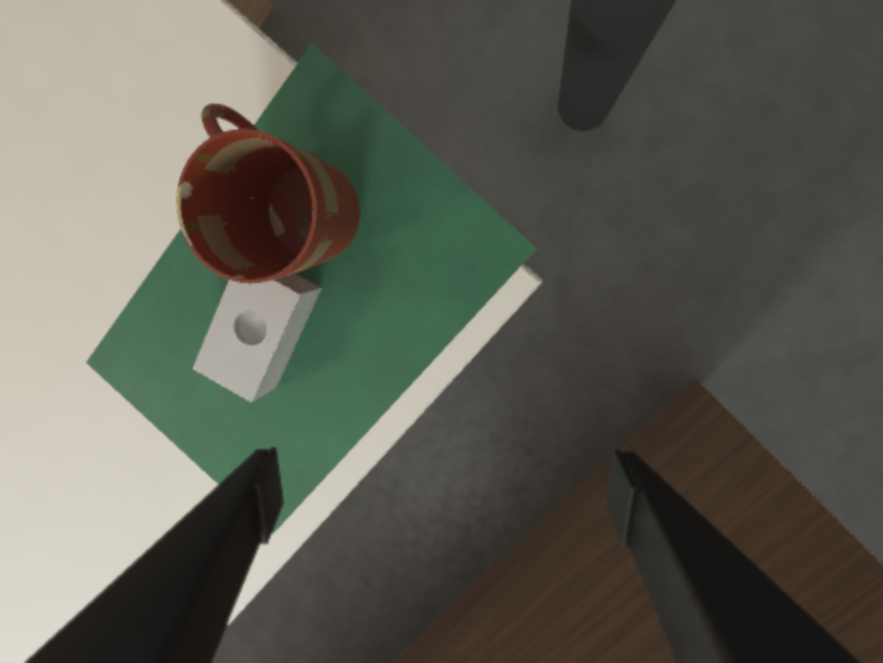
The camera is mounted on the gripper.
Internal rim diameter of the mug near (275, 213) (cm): 9.2 cm
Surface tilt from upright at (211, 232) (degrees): 3°
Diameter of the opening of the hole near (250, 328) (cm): 2.9 cm
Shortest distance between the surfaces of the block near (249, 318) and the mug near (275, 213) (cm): 1.0 cm
